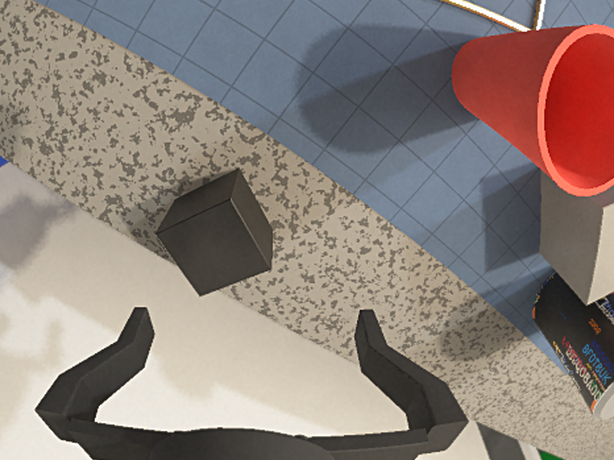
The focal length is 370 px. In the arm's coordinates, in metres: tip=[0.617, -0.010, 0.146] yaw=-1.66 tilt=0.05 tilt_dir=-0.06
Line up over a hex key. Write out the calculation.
Hex key: at (489, 13)
Spot straight below the gripper: (258, 241)
Offset right in the picture ≈ 0.122 m
Offset up in the picture ≈ 0.142 m
Picture right, in the arm's axes = (cos(yaw), sin(yaw)) = (cos(-1.66), sin(-1.66)) = (-0.089, -0.996)
Picture up, in the arm's axes = (-sin(yaw), cos(yaw)) = (0.996, -0.089)
Move = offset right × picture right + offset up × picture up = 0.122 × (-0.089, -0.996) + 0.142 × (0.996, -0.089) = (0.131, -0.134) m
Target = tip + move = (0.617, -0.010) + (0.131, -0.134) = (0.748, -0.144) m
Length of the move = √(0.131² + (-0.134)²) = 0.187 m
Lined up already (within 0.02 m)? 0.187 ≥ 0.02, so no
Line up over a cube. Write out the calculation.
Cube: at (218, 233)
Spot straight below the gripper: (258, 241)
Offset right in the picture ≈ -0.017 m
Offset up in the picture ≈ 0.029 m
Picture right, in the arm's axes = (cos(yaw), sin(yaw)) = (cos(-1.66), sin(-1.66)) = (-0.089, -0.996)
Picture up, in the arm's axes = (-sin(yaw), cos(yaw)) = (0.996, -0.089)
Move = offset right × picture right + offset up × picture up = -0.017 × (-0.089, -0.996) + 0.029 × (0.996, -0.089) = (0.030, 0.014) m
Target = tip + move = (0.617, -0.010) + (0.030, 0.014) = (0.647, 0.004) m
Length of the move = √(0.030² + 0.014²) = 0.033 m
Lined up already (within 0.02 m)? 0.033 ≥ 0.02, so no
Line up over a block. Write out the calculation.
Block: at (593, 235)
Spot straight below the gripper: (258, 241)
Offset right in the picture ≈ 0.187 m
Offset up in the picture ≈ 0.040 m
Picture right, in the arm's axes = (cos(yaw), sin(yaw)) = (cos(-1.66), sin(-1.66)) = (-0.089, -0.996)
Picture up, in the arm's axes = (-sin(yaw), cos(yaw)) = (0.996, -0.089)
Move = offset right × picture right + offset up × picture up = 0.187 × (-0.089, -0.996) + 0.040 × (0.996, -0.089) = (0.023, -0.190) m
Target = tip + move = (0.617, -0.010) + (0.023, -0.190) = (0.640, -0.200) m
Length of the move = √(0.023² + (-0.190)²) = 0.191 m
Lined up already (within 0.02 m)? 0.191 ≥ 0.02, so no
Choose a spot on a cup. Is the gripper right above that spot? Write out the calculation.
Cup: at (577, 99)
Spot straight below the gripper: (258, 241)
Offset right in the picture ≈ 0.152 m
Offset up in the picture ≈ 0.108 m
Picture right, in the arm's axes = (cos(yaw), sin(yaw)) = (cos(-1.66), sin(-1.66)) = (-0.089, -0.996)
Picture up, in the arm's axes = (-sin(yaw), cos(yaw)) = (0.996, -0.089)
Move = offset right × picture right + offset up × picture up = 0.152 × (-0.089, -0.996) + 0.108 × (0.996, -0.089) = (0.094, -0.161) m
Target = tip + move = (0.617, -0.010) + (0.094, -0.161) = (0.711, -0.171) m
Length of the move = √(0.094² + (-0.161)²) = 0.186 m
Lined up (within 0.02 m)? 0.186 ≥ 0.02, so no
